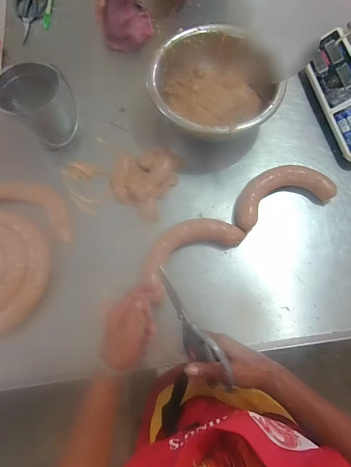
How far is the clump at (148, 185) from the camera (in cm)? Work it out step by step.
Opposite edges: (175, 156), (141, 216)
True size ≈ 15.2 cm
Size in pixels = √((175 - 141)² + (216 - 156)²) = 69 px
Focal length ≈ 280 px
Distance from the camera = focal length × true size / size in pixels = 280 × 15.2 / 69 = 61.7 cm
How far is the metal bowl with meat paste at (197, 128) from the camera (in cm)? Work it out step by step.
Opposite edges: (172, 36), (255, 127)
True size ≈ 27.8 cm
Size in pixels = √((255 - 172)² + (127 - 36)²) = 123 px
Distance from the camera = focal length × true size / size in pixels = 280 × 27.8 / 123 = 63.3 cm
